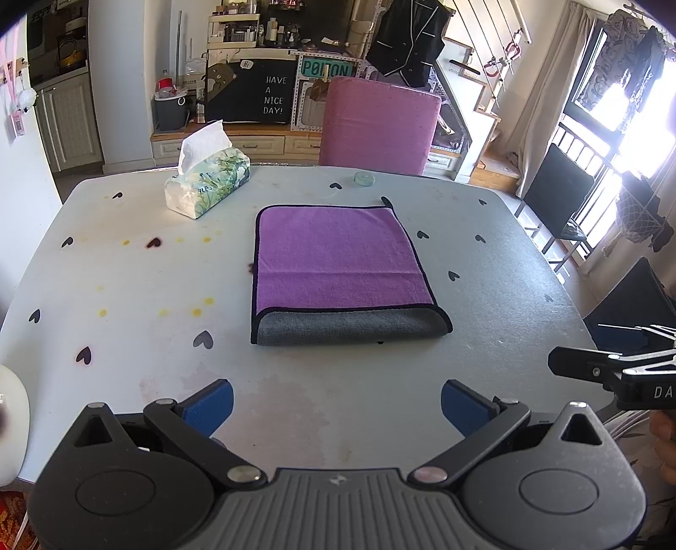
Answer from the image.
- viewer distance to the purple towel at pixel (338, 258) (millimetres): 524
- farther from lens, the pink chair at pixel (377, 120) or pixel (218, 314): pink chair at pixel (377, 120)
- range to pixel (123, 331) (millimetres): 373
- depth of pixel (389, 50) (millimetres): 1443
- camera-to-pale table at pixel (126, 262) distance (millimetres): 443
